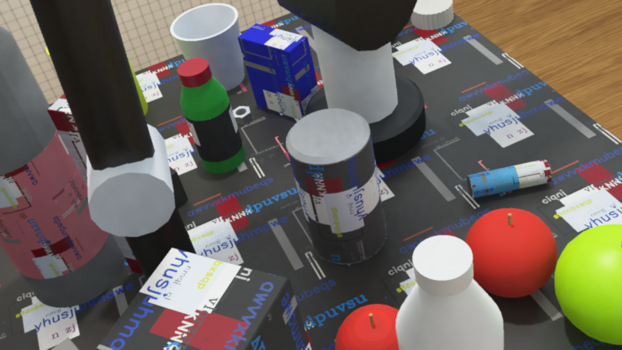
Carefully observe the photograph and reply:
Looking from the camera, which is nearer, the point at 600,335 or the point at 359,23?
the point at 600,335

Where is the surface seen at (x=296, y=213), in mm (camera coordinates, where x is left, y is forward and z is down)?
(13, 683, 36)

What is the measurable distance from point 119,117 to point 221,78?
393 millimetres

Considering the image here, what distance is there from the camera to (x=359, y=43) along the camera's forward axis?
0.621m

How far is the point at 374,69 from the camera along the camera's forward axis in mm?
668

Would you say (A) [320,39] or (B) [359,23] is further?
(A) [320,39]

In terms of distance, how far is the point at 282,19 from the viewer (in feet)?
3.122

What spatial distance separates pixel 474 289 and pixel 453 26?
0.542 metres

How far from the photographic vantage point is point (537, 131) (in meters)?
0.706

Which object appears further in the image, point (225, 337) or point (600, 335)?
point (600, 335)

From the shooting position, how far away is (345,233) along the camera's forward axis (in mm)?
596

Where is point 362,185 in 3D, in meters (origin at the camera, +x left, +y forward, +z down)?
(-0.040, 0.571, 0.008)

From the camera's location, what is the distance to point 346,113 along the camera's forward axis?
0.580 metres

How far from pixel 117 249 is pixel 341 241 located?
21.0cm

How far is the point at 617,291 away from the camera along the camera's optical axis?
18.84 inches

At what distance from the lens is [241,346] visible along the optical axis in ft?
1.128
